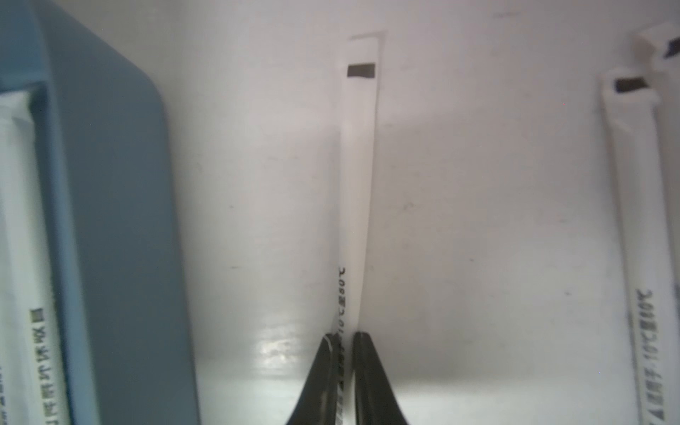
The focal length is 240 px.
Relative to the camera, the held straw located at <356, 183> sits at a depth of 8.8 centimeters.
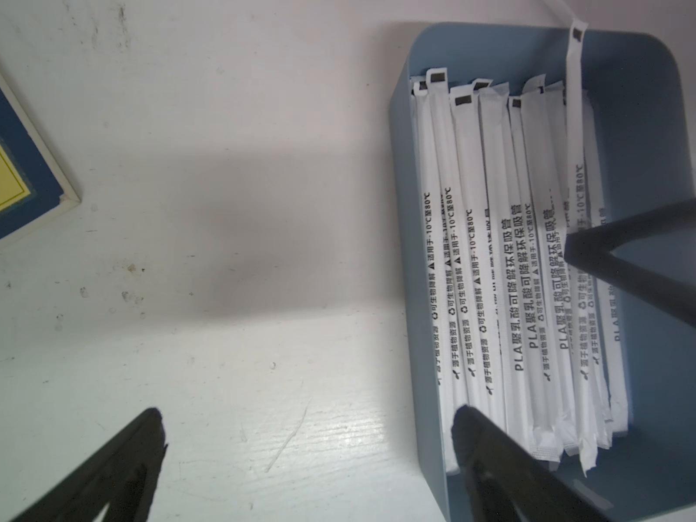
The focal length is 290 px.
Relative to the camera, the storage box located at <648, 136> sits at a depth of 22.5 centimeters.
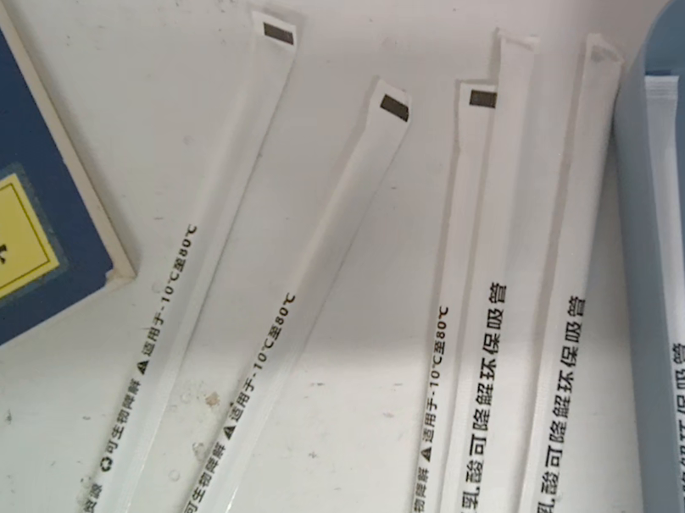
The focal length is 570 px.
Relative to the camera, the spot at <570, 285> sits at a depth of 17.9 centimeters.
